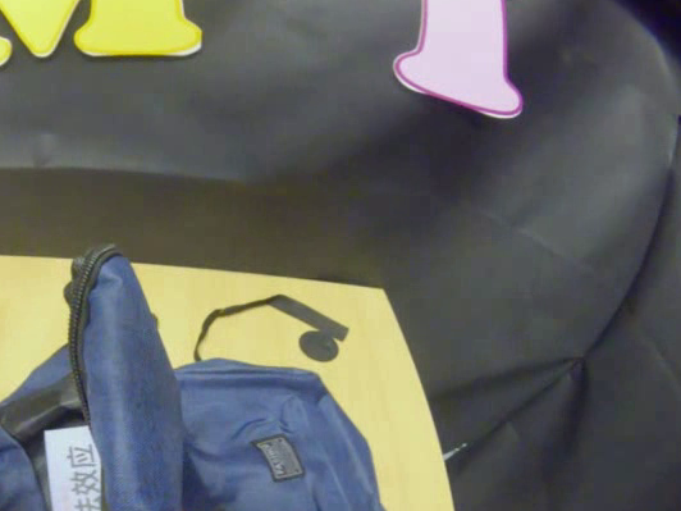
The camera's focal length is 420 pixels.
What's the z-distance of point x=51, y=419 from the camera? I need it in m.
0.280 m
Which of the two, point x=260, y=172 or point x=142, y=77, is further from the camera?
point x=260, y=172
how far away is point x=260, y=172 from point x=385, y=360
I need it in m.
0.323 m
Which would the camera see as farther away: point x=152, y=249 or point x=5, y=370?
point x=152, y=249
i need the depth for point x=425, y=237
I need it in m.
0.639 m
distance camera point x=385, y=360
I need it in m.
0.577 m
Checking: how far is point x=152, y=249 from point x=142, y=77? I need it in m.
0.285 m
